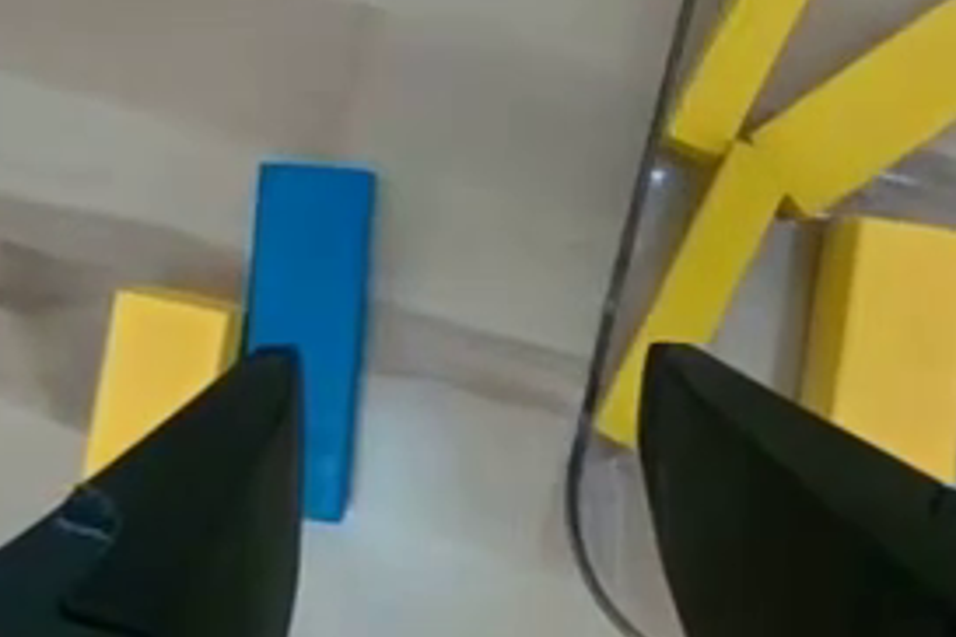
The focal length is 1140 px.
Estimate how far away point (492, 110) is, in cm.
30.2
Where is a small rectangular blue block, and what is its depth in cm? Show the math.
Position in the image: (313, 197)
Endpoints: (248, 337), (363, 345)
Size in the image = sqrt((363 - 248)^2 + (345 - 337)^2) = 115 px
Real size: about 3.0 cm
Distance = focal length * real size / size in the image = 1140 * 3.0 / 115 = 29.7 cm
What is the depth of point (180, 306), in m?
0.279
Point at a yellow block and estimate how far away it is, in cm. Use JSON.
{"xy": [758, 22], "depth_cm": 27.0}
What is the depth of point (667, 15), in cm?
29.8
